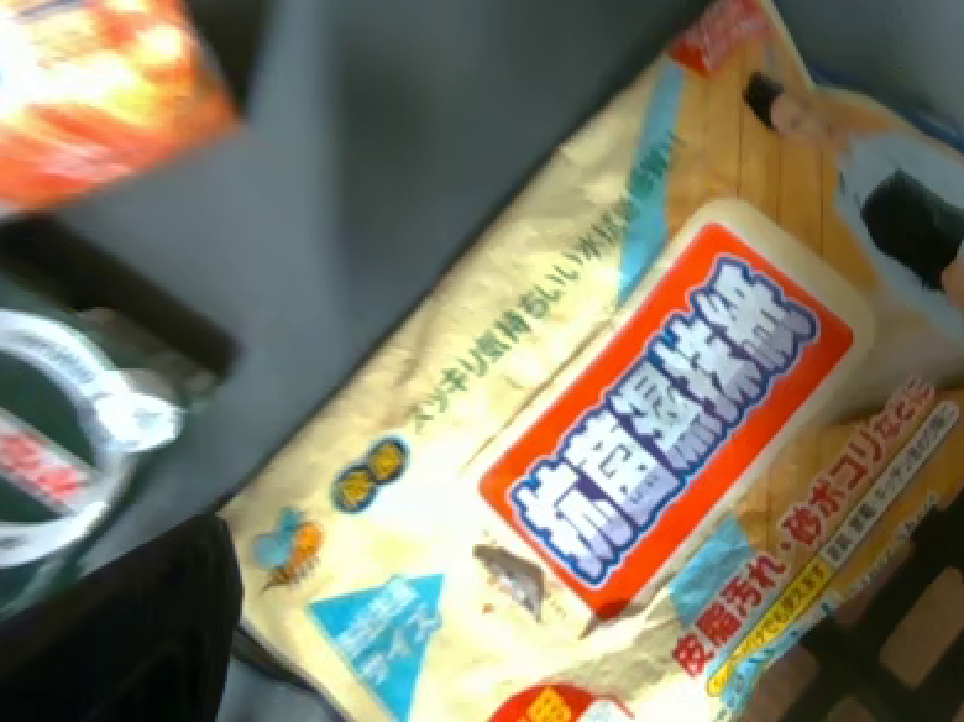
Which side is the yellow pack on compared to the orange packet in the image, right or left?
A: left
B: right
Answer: B
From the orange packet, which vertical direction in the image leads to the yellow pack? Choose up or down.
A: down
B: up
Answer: A
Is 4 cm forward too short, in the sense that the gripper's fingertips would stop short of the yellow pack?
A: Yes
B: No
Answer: A
